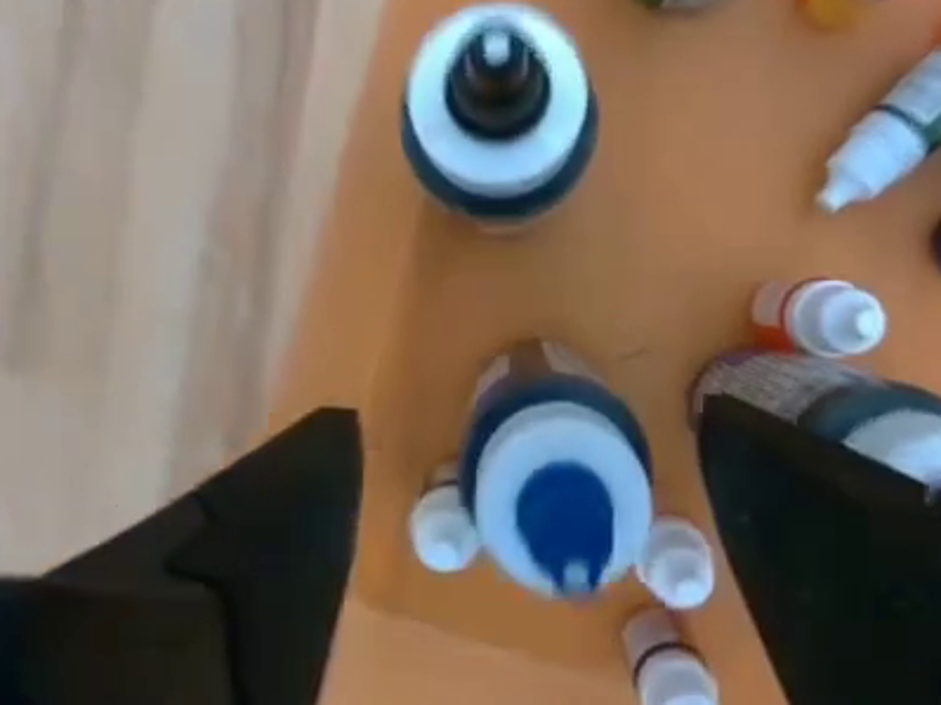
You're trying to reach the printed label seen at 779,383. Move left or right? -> right
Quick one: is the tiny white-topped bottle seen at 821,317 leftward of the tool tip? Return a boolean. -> false
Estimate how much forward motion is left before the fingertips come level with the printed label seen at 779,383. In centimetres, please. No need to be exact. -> 4 cm
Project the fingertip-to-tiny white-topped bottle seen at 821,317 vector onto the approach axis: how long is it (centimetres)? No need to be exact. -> 6 cm
